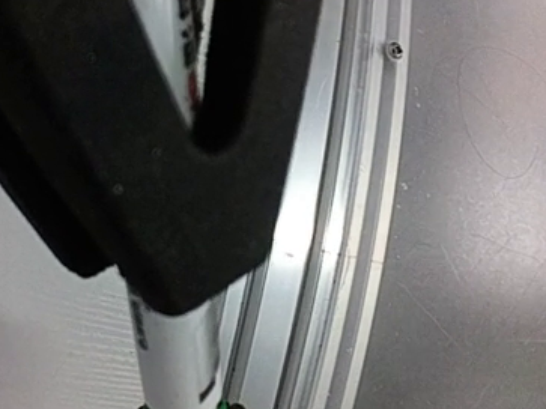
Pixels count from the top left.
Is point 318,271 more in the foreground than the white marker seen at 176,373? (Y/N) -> N.
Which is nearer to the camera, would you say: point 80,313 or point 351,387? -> Point 80,313.
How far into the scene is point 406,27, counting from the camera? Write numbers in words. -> Thirty centimetres.
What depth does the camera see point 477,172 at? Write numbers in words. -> Thirty-two centimetres.
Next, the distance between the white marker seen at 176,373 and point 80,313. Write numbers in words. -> Nineteen centimetres.
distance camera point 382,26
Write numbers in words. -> Twenty-nine centimetres.
